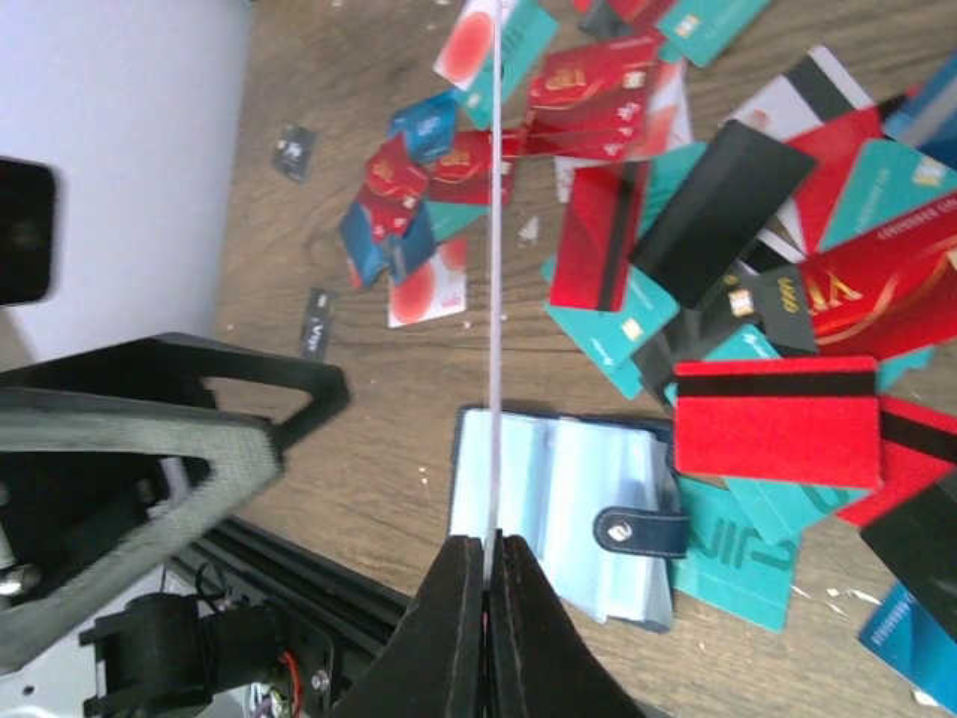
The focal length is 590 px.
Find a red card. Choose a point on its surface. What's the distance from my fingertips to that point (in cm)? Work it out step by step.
Where the fingertips would meet: pixel (485, 569), depth ≈ 9.5 cm
Red card: pixel (785, 419), depth ≈ 25.6 cm
Forward = object depth - fingertip depth = 25.6 - 9.5 = 16.1 cm
Right of the fingertips ≈ 13.5 cm
Down from the fingertips ≈ -0.8 cm
Straight-line distance = sqrt(forward^2 + right^2 + down^2) = sqrt(16.1^2 + 13.5^2 + (-0.8)^2) = 21.0 cm
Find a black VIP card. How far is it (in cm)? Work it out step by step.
Location: (293, 148)
Opposite edges: (287, 176), (300, 126)
Apparent size = sqrt((300 - 287)^2 + (176 - 126)^2) = 52 px
True size ≈ 5.3 cm
Depth = focal length * true size / apparent size = 590 * 5.3 / 52 = 60.1 cm
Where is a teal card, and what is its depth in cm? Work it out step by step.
Location: (742, 575)
Opposite edges: (709, 603), (746, 517)
Apparent size = sqrt((746 - 709)^2 + (603 - 517)^2) = 94 px
True size ≈ 4.5 cm
Depth = focal length * true size / apparent size = 590 * 4.5 / 94 = 28.2 cm
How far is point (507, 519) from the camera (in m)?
0.343
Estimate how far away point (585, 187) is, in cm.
34.8
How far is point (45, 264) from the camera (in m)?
0.179
